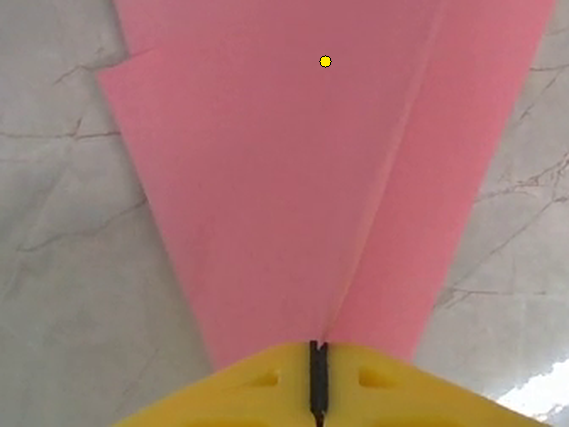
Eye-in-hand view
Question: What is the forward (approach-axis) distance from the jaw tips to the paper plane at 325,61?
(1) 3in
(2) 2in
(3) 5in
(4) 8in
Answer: 2

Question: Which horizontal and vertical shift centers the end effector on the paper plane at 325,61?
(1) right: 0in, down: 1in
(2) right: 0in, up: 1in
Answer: 2

